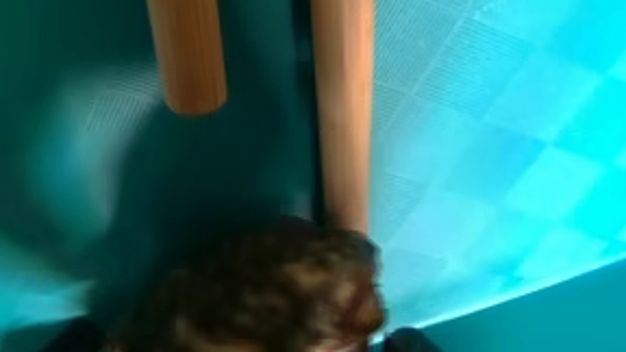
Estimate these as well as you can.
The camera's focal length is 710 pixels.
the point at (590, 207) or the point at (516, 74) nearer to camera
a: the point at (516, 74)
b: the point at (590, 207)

a

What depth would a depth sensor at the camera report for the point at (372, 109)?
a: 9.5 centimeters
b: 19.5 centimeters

a

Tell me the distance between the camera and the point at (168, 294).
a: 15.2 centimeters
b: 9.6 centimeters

b

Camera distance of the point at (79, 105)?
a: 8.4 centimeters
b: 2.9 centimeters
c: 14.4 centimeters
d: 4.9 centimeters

a

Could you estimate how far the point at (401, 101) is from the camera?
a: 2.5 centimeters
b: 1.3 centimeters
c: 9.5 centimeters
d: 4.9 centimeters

c

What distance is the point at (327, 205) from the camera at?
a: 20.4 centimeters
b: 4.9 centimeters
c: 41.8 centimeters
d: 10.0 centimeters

d

